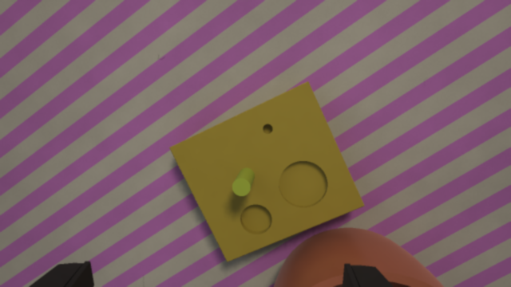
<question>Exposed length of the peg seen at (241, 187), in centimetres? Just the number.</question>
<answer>2.4</answer>
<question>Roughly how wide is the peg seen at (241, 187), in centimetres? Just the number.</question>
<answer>0.9</answer>
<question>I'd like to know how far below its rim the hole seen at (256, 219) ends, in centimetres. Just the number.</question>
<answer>0.4</answer>
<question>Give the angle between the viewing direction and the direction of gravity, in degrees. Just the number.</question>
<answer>10</answer>
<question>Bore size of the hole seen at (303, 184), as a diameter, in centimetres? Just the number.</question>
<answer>2.7</answer>
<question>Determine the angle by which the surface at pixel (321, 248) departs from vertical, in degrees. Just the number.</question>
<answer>5</answer>
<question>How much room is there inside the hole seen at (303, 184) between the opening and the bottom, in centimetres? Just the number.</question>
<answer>0.3</answer>
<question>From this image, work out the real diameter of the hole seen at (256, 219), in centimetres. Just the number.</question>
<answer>1.8</answer>
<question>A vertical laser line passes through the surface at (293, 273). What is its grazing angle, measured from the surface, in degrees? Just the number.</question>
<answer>3</answer>
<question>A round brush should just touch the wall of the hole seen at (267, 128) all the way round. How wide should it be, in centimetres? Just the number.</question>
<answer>0.6</answer>
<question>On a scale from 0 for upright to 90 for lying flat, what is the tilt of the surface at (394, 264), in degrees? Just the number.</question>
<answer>1</answer>
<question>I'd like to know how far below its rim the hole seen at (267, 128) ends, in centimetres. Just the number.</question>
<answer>0.4</answer>
